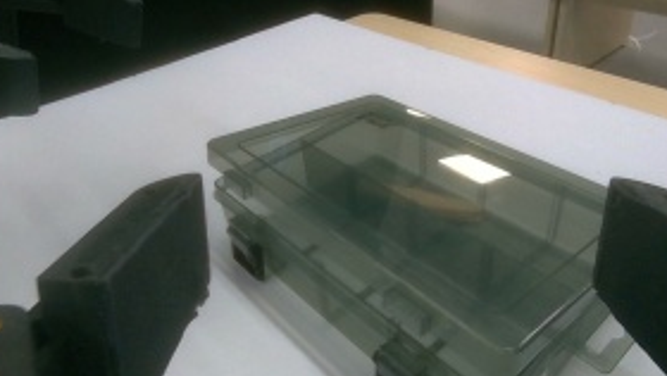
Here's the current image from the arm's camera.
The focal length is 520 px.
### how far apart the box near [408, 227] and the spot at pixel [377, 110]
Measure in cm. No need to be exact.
Somewhere around 11 cm.

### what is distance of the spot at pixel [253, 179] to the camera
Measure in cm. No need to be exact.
Roughly 27 cm.

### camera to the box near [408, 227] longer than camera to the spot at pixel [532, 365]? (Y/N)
Y

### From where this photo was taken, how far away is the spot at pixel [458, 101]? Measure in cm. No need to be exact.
Roughly 44 cm.

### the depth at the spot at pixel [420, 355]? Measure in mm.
It's 198 mm away.

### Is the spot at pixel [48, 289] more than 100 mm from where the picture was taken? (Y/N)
N

